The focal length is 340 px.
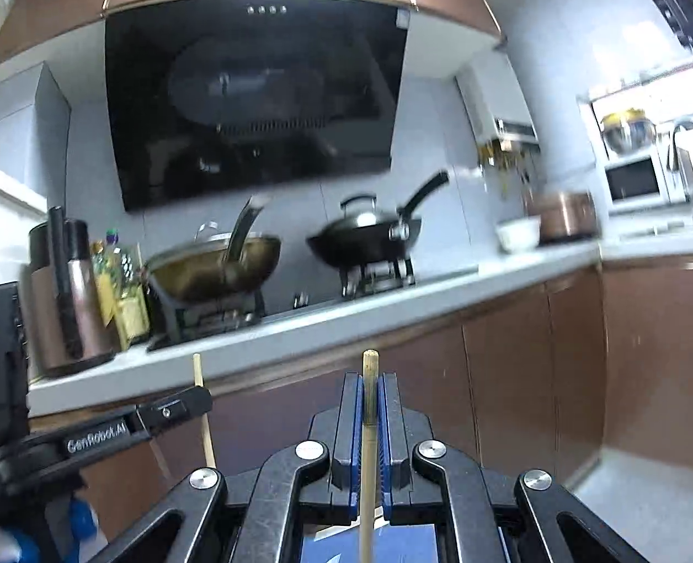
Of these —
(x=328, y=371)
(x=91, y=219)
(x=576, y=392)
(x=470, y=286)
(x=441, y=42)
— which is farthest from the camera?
(x=441, y=42)

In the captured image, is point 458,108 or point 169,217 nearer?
point 169,217

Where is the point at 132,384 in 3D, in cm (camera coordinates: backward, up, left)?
(-40.3, -14.3, 31.2)

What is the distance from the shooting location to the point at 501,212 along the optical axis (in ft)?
4.596

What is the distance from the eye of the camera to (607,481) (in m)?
0.742

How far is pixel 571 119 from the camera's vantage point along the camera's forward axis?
122.5cm

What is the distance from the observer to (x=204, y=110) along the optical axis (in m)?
0.700

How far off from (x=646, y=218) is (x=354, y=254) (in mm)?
1257

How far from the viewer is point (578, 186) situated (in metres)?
1.280

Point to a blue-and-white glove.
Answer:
(31, 558)

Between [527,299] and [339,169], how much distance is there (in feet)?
2.356

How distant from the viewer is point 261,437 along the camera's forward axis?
0.471m

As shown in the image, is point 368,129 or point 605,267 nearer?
point 605,267

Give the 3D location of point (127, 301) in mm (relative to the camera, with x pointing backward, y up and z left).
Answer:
(-658, -41, 500)

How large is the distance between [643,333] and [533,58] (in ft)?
4.759

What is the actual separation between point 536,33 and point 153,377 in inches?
81.08

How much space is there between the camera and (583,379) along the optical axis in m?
0.772

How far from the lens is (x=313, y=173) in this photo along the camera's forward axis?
1055 millimetres
